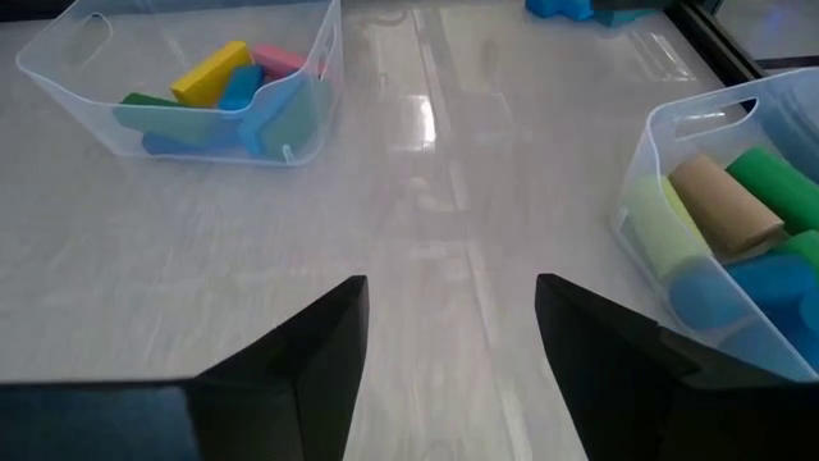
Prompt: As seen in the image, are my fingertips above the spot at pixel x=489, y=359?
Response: yes

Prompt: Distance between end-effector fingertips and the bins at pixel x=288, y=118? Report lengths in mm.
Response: 225 mm

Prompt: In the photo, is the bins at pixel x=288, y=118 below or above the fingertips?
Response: above

